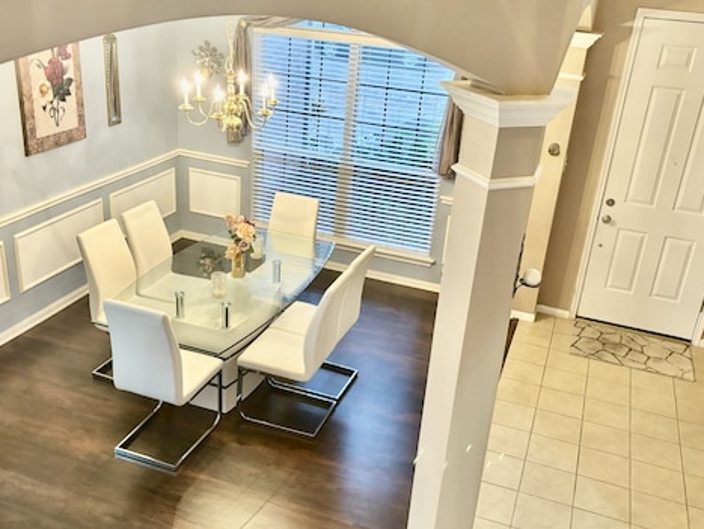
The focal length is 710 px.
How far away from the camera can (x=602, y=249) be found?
5.49 m

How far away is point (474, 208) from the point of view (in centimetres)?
256

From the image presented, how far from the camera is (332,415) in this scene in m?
4.47

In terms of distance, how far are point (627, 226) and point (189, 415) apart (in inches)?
137

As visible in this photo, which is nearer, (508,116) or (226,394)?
(508,116)

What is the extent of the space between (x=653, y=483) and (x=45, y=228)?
174 inches

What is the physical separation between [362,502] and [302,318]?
136 cm

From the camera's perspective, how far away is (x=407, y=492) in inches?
154

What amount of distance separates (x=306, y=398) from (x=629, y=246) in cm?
274

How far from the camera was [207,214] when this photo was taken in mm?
6834

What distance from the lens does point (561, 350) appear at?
534cm

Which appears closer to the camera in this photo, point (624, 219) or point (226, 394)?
point (226, 394)

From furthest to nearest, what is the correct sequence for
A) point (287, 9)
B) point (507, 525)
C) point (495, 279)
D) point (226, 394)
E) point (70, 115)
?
point (70, 115) > point (226, 394) > point (507, 525) > point (495, 279) > point (287, 9)

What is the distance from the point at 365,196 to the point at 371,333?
1.38m

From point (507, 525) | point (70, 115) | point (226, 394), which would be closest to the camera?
point (507, 525)

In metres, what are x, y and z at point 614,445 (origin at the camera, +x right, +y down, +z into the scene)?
(1.61, 1.11, 4.35)

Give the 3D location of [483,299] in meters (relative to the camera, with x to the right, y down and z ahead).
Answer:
(0.50, 0.13, 2.70)

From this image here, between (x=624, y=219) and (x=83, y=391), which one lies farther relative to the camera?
(x=624, y=219)

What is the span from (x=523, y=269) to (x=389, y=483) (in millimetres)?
2262

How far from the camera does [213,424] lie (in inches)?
169

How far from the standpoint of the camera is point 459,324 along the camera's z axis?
273cm

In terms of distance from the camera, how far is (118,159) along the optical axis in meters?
5.90

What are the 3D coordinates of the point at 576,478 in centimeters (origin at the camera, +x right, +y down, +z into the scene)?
(128, 122, 404)
